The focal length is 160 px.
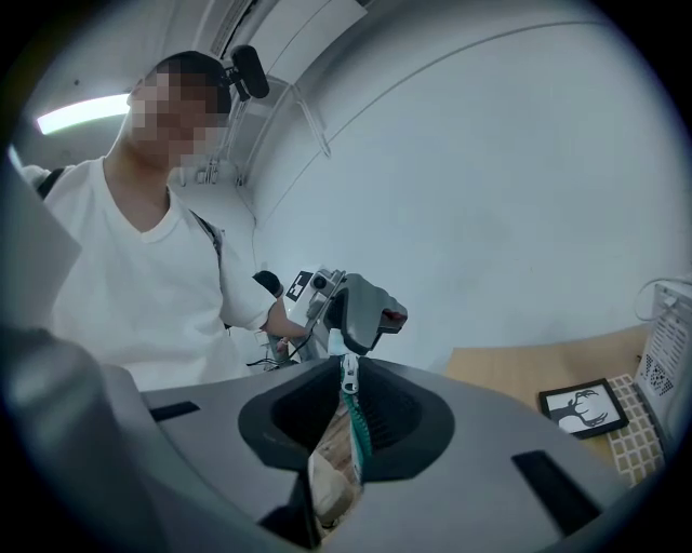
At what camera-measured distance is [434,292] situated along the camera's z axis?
0.75m

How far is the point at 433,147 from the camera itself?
59.4cm

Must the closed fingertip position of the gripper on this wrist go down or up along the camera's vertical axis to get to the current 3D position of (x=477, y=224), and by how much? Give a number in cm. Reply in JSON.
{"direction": "up", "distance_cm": 27.4}

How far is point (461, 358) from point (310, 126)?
5.820 ft

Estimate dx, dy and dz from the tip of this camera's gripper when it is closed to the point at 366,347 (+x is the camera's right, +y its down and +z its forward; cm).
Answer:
(2.0, -0.2, 0.7)

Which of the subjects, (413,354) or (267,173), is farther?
(267,173)

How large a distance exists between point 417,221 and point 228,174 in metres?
2.74

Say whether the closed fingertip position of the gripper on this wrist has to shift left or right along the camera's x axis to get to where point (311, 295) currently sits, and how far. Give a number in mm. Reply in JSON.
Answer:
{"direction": "left", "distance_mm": 45}

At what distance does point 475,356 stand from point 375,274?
25.74 inches

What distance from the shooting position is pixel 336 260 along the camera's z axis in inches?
46.29

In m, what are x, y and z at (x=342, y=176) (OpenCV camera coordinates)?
(-0.040, -0.677, 0.997)

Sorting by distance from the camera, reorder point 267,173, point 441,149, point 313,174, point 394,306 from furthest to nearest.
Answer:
point 267,173 → point 313,174 → point 441,149 → point 394,306

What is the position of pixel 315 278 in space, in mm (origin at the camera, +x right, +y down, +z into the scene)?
(-45, 2, 218)

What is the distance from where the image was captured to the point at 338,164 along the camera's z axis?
1.00 m

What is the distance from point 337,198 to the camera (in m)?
1.06

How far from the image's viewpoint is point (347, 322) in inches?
4.95

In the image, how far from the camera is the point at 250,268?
217.9 centimetres

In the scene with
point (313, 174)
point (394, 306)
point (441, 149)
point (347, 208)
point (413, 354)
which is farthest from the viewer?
point (313, 174)

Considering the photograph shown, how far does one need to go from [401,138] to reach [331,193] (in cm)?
58.7

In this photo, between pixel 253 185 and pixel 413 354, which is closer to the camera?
pixel 413 354

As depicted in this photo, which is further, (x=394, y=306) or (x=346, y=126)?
(x=346, y=126)

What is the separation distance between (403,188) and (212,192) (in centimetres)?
275.9

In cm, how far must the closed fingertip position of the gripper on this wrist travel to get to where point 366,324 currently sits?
3.4

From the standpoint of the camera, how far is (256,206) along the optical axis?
2080 mm

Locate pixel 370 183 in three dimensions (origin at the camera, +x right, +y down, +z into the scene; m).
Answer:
(0.128, -0.547, 0.869)

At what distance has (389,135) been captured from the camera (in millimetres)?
715

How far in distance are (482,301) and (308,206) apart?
1.35 m
